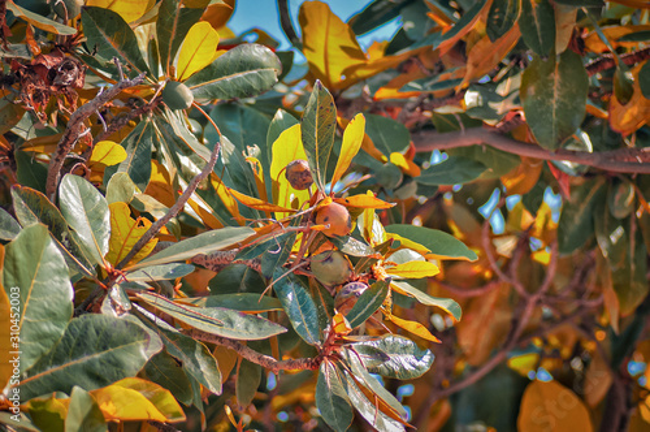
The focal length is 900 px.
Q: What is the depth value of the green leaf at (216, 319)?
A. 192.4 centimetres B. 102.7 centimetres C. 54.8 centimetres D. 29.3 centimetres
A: C.
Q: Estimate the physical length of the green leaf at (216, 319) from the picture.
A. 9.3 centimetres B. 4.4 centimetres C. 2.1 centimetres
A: A.
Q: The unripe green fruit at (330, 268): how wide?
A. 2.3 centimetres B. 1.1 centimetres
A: A.
